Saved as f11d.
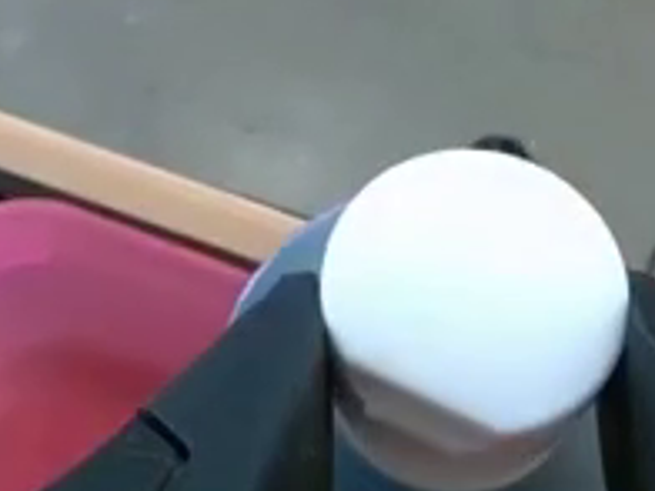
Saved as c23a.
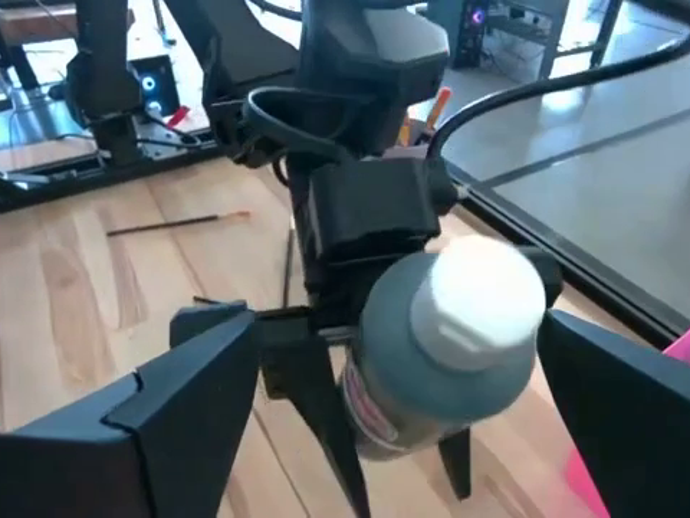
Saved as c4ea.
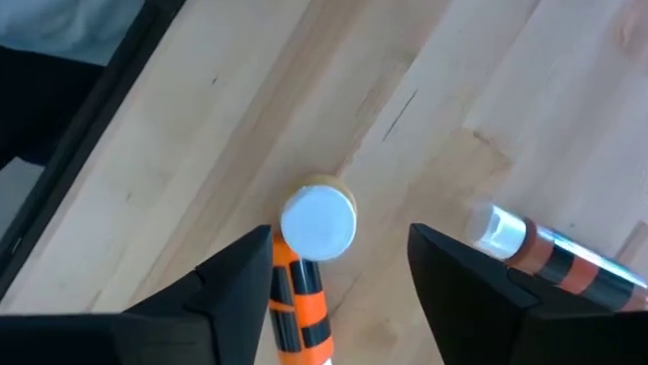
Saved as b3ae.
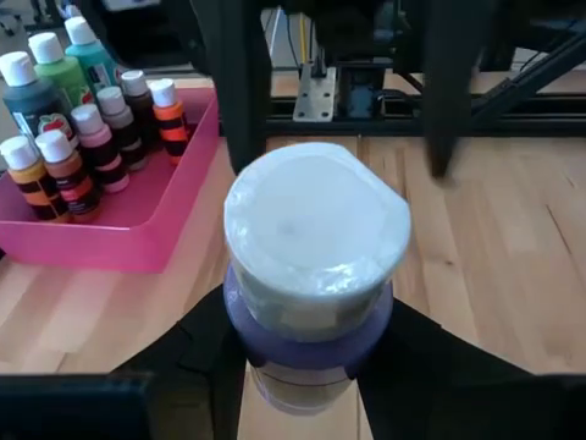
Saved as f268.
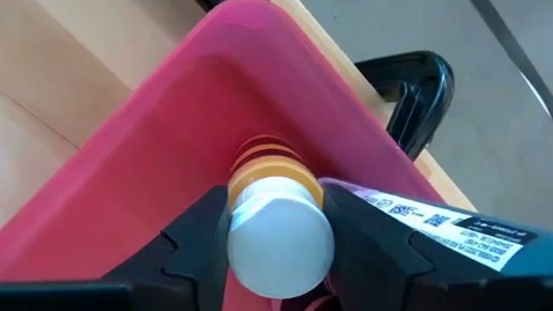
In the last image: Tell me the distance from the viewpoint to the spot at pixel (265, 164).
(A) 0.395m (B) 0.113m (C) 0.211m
B
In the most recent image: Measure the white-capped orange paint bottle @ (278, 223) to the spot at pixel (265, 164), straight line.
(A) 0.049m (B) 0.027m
B
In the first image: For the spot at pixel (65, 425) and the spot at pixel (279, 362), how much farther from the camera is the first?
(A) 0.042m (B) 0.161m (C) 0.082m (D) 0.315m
B
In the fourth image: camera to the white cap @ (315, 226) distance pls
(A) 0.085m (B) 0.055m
B
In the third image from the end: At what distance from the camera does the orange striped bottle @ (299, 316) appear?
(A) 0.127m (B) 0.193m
B
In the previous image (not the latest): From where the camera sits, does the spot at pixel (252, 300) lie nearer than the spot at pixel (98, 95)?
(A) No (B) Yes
B
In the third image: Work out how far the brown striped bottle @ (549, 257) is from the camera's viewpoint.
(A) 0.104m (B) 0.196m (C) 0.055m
B
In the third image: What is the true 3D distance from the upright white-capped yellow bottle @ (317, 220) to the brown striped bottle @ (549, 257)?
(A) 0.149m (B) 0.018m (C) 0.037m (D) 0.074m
A
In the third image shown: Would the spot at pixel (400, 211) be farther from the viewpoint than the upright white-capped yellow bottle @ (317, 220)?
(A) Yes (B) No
A
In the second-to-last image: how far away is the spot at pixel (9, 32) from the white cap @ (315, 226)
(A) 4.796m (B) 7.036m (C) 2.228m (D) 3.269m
A
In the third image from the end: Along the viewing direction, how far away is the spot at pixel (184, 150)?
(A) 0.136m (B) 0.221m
B
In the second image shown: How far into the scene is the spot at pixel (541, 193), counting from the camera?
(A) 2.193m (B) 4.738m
A
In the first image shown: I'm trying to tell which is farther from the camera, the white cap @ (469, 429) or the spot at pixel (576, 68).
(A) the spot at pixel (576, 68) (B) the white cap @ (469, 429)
A
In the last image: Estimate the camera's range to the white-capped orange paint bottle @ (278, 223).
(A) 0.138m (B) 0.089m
B
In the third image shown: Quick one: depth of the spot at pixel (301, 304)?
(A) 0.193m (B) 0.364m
A
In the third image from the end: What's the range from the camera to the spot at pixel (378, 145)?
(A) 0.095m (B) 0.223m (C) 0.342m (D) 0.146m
B
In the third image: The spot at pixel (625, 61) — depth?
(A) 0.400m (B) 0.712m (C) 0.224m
C
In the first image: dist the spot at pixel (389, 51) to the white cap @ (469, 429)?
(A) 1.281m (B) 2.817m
A
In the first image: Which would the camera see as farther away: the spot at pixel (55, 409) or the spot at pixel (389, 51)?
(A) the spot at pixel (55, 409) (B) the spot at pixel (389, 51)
B
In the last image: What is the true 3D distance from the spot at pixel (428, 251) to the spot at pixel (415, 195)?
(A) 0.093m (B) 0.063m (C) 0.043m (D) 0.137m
A
